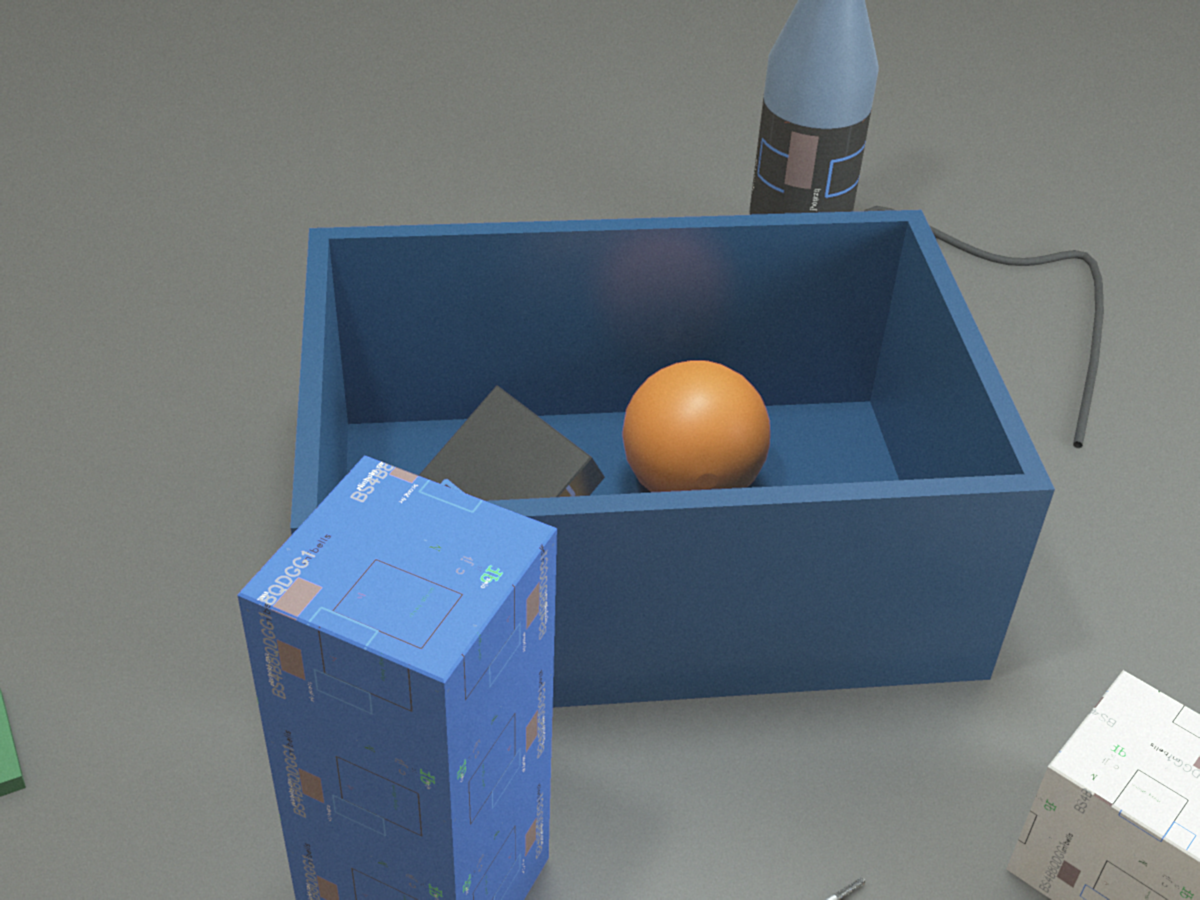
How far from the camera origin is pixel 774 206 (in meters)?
0.844

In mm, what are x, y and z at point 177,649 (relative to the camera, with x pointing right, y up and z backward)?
(-190, -90, -668)

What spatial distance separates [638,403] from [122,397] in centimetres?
28.5

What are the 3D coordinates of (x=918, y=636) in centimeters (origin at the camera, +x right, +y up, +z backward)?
(13.8, -8.1, -64.6)

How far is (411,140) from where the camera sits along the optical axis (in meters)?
0.995

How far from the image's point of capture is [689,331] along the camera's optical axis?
2.500 feet

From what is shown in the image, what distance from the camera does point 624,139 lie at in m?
1.007

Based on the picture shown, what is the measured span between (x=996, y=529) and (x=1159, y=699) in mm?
90

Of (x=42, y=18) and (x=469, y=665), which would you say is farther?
(x=42, y=18)

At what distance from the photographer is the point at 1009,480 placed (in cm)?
59.4

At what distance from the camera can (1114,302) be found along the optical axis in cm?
88.9

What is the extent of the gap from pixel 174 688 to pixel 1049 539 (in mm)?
424

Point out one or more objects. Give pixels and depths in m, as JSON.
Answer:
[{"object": "bolt", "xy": [847, 889], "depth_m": 0.587}]

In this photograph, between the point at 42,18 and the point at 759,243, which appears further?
the point at 42,18

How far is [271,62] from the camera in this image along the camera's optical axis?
1067 millimetres

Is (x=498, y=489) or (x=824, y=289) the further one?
(x=824, y=289)

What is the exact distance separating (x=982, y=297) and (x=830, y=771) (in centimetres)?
36.7

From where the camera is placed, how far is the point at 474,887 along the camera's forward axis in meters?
0.514
